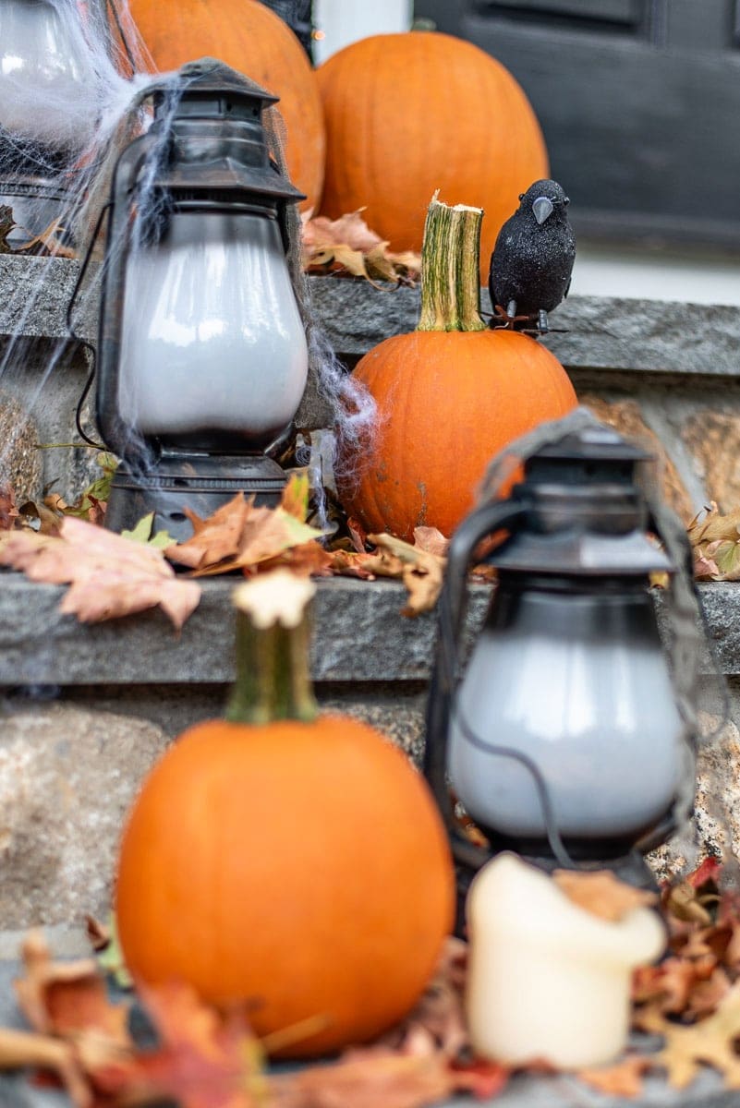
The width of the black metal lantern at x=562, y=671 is 144 millimeters.
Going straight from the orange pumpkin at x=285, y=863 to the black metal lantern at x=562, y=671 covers 208 millimeters.
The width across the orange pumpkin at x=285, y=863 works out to 165 millimeters.
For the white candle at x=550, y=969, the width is 106 millimeters.
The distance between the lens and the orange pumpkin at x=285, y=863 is 884 millimeters.
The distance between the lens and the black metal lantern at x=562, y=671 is 1006 millimeters.
